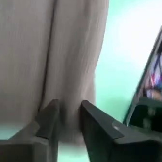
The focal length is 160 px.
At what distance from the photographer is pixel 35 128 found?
6.5 cm

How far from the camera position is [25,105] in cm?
12.2

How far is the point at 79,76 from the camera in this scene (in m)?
0.10

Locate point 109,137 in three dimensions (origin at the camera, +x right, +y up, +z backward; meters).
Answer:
(0.011, -0.022, -0.062)

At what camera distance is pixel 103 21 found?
11.0 cm

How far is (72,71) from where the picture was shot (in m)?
0.10

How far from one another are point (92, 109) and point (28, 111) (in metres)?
0.06

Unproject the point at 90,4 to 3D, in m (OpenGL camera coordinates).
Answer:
(0.006, 0.050, -0.105)

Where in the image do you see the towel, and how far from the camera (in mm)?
(66, 116), 98 mm

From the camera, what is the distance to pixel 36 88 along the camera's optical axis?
0.12 metres

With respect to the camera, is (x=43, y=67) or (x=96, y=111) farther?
(x=43, y=67)

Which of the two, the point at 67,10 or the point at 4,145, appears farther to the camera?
the point at 67,10

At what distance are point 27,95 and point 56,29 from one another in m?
0.06

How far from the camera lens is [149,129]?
0.598 feet

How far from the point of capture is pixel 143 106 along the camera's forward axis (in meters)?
0.20

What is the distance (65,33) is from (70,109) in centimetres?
5.3

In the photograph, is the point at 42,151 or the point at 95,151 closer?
the point at 42,151

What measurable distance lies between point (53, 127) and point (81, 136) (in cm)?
2.9
